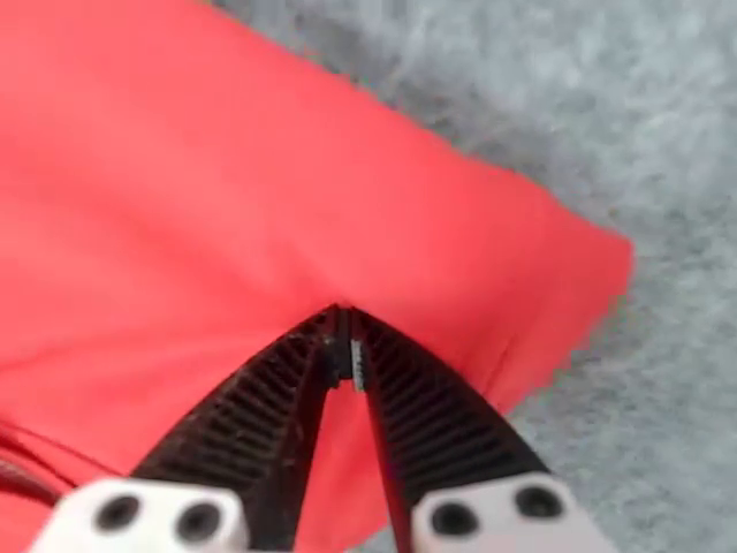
Can you measure the red shirt near (206,197) to the spot at pixel (654,307)? Answer: I get 10.1 centimeters.
What's the z-distance of the red shirt near (206,197) from the camera? Answer: Somewhere near 11.2 centimeters.
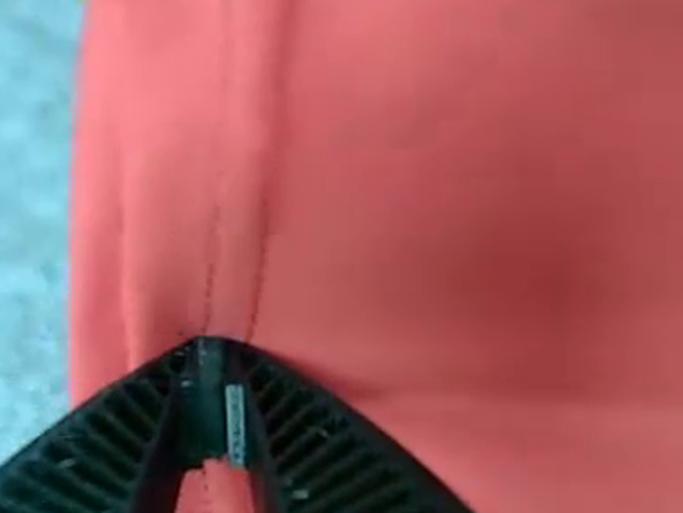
Can you measure the spot at pixel (431,361) to the spot at pixel (36,92)? Answer: I get 7.4 centimeters.
What's the z-distance of the spot at pixel (311,413) from the camera? Answer: Somewhere near 10.9 centimeters.
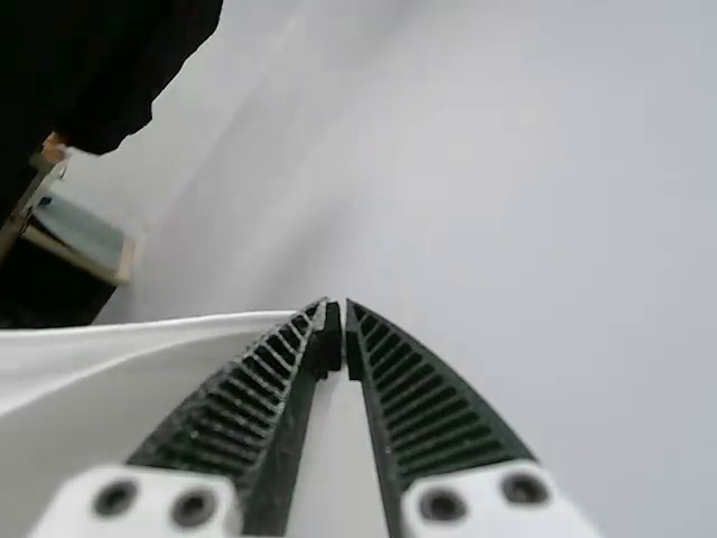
Can you measure the spot at pixel (660,253) to the spot at pixel (328,123)? Answer: I get 58.4 centimeters.
What's the z-distance of the spot at pixel (229,120) from the camera? Answer: Somewhere near 119.2 centimeters.
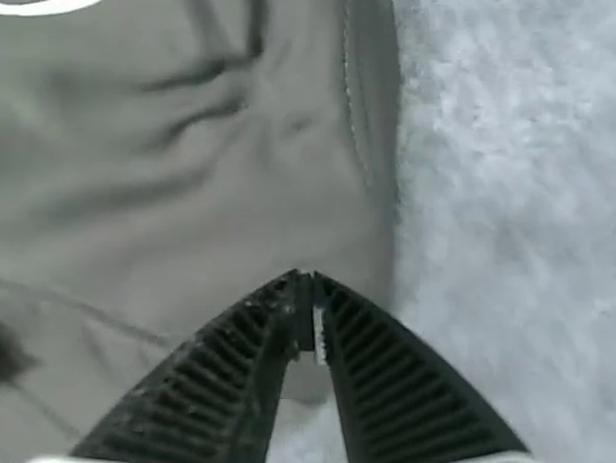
Can you measure the shirt near (182,126) to the spot at pixel (339,146)? Answer: I get 4.2 centimeters.
What's the z-distance of the shirt near (182,126) from the camera? Answer: Somewhere near 15.3 centimeters.
